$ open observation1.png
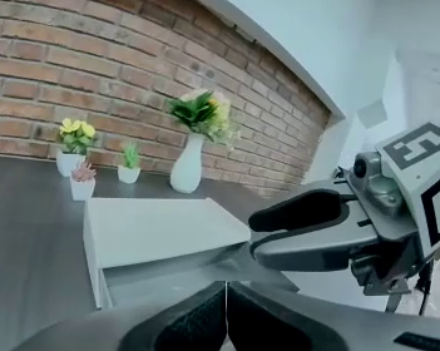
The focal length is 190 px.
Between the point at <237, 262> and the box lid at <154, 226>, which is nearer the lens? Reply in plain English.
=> The box lid at <154, 226> is the nearer one.
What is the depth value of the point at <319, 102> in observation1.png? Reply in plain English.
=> Approximately 117.6 centimetres.
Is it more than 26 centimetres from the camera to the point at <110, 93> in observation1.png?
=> Yes.
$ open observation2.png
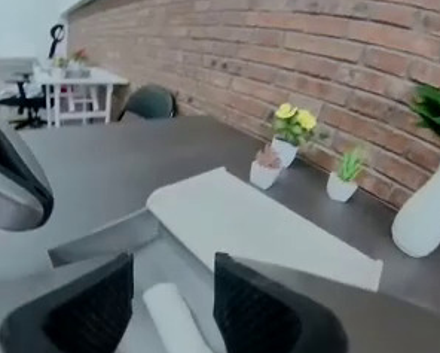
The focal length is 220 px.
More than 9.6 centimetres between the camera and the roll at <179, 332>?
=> Yes.
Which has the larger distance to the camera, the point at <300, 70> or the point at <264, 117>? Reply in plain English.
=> The more distant is the point at <264, 117>.
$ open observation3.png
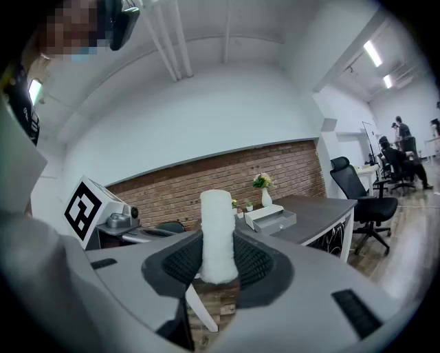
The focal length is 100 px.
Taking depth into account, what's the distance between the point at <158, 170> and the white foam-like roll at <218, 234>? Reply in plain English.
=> Just about 119.5 centimetres.
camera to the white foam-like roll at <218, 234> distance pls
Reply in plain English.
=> Looks like 9.6 centimetres.
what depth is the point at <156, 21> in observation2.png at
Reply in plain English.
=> It's about 96.8 centimetres away.
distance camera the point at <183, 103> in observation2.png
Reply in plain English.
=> Close to 97.6 centimetres.
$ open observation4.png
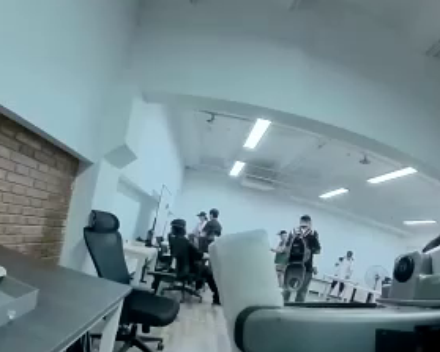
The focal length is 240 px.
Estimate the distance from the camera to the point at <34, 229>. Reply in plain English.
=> Depth: 114.8 centimetres.
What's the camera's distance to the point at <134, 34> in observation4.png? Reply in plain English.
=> About 209.1 centimetres from the camera.
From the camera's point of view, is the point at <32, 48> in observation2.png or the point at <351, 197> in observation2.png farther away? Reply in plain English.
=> The point at <32, 48> in observation2.png is deeper.
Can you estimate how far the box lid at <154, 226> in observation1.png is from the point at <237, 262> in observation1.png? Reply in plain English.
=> Estimated: 16.9 centimetres.
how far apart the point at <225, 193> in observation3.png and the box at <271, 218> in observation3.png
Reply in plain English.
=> Roughly 64.8 centimetres in a straight line.
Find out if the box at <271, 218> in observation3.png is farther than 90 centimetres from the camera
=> No.
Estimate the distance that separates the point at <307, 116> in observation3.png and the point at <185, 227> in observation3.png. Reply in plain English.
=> Roughly 225.0 centimetres in a straight line.
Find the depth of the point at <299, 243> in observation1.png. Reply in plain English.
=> I'd estimate 13.2 centimetres.
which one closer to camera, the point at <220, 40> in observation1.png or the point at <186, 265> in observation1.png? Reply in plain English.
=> The point at <186, 265> in observation1.png.
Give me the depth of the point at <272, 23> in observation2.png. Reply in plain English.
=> About 60.6 centimetres from the camera.
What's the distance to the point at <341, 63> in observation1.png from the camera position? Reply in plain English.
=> It's about 98.9 centimetres away.
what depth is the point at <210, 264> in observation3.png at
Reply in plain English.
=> Estimated at 8.6 centimetres.
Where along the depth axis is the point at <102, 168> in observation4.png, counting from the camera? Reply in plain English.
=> It's about 170.2 centimetres away.
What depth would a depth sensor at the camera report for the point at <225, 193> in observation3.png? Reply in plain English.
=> Roughly 11.2 centimetres.
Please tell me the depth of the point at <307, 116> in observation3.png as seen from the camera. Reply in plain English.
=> Its depth is about 113.8 centimetres.
